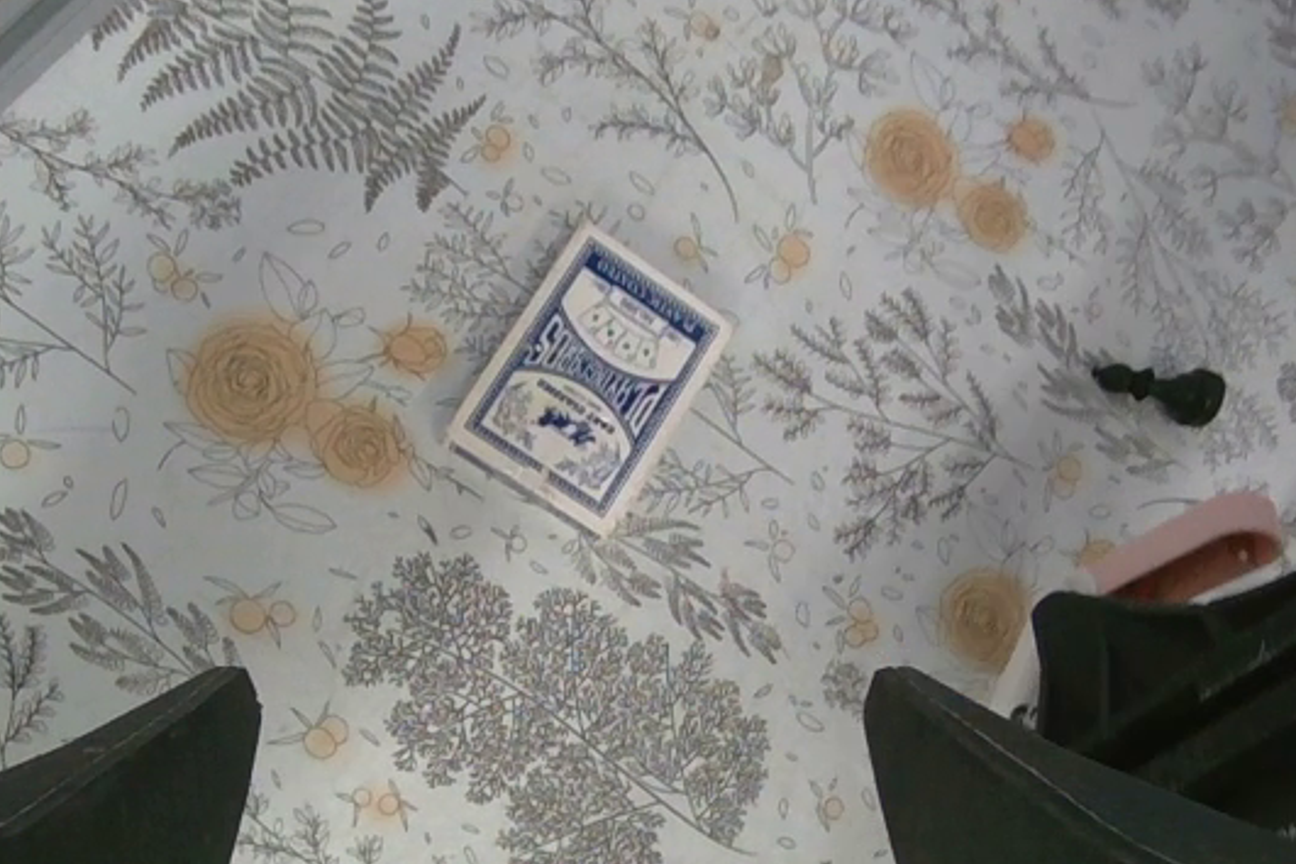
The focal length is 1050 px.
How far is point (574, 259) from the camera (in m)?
0.36
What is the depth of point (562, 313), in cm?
35.5
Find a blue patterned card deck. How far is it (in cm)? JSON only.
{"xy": [582, 394], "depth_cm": 35.3}
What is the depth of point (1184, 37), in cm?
44.5
